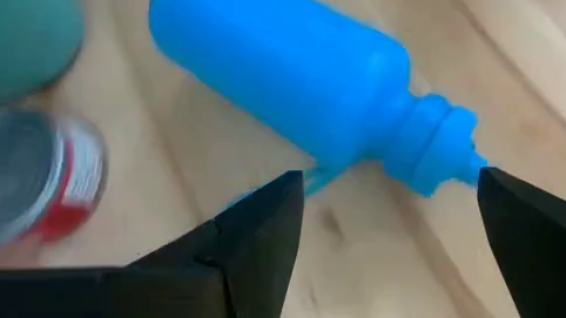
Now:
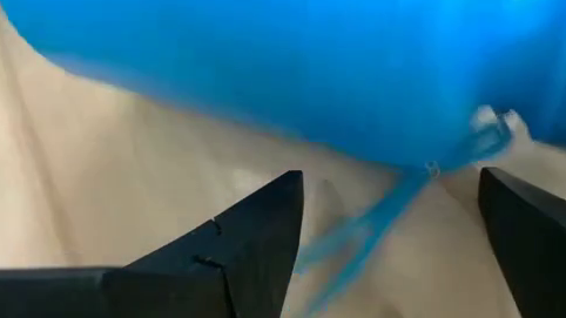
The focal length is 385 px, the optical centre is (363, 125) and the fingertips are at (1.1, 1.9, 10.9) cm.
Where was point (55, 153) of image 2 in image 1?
[158, 97]
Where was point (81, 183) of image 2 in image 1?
[172, 120]
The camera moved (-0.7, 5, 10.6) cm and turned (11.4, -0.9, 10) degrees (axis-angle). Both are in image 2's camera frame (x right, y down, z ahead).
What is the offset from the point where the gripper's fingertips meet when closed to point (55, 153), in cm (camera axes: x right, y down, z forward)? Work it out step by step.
Same point in image 1: (158, 97)
Lens distortion: small
Without the rotation = (158, 97) rotated by (-11.4, 0.9, -10) degrees = (168, 209)
Parallax in x = 168 - 55 = 113 px
Pixels from centre = 168 - 363 = -195 px
Depth = (focal length * move right - pixels from centre * move ahead) / parallax = (385 * (-0.7) - (-195) * 10.6) / 113 = (-269.5 - (-2067)) / 113 = 1797.5 / 113 = 15.9 cm
Right of the camera: about -12.9 cm
Down from the camera: about 1.2 cm
Offset = (right, down, depth) - fingertips = (-12.9, 1.2, 15.9) - (1.1, 1.9, 10.9) = (-14.0, -0.7, 5.0) cm
Between the fingers? no
